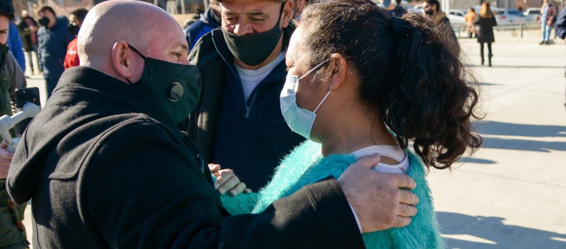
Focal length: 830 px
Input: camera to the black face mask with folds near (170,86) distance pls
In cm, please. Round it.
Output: 168 centimetres
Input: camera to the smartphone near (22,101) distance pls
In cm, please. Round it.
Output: 196 centimetres
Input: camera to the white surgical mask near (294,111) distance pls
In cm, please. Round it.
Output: 168 centimetres
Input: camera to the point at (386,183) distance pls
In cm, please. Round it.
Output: 145 centimetres
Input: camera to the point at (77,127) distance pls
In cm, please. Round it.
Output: 147 centimetres
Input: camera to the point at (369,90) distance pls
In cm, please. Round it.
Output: 159 centimetres
